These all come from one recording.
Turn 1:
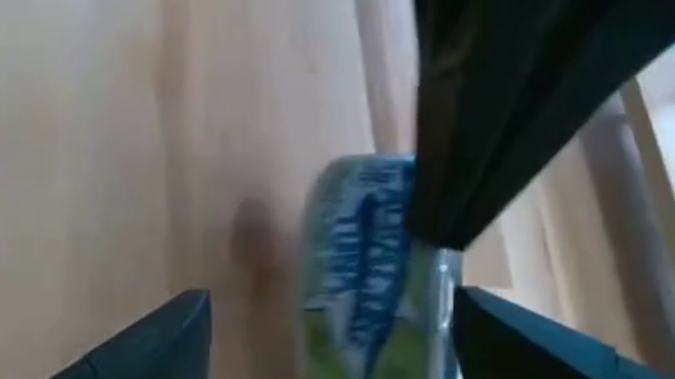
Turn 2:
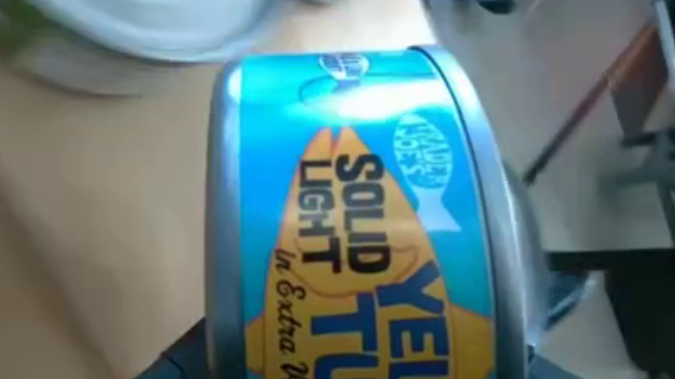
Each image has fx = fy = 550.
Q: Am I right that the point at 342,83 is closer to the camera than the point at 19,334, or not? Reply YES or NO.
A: YES.
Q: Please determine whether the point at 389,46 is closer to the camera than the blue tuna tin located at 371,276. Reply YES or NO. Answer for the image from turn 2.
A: NO.
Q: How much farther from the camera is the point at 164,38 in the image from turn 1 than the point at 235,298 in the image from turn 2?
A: 11.9 centimetres.
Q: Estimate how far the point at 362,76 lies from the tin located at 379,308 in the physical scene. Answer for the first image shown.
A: 14.8 centimetres.
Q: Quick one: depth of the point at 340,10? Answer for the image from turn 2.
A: 21.3 centimetres.
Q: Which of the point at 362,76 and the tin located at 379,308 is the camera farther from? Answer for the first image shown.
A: The point at 362,76.
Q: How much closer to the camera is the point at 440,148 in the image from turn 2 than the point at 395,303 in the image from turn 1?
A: 4.9 centimetres.
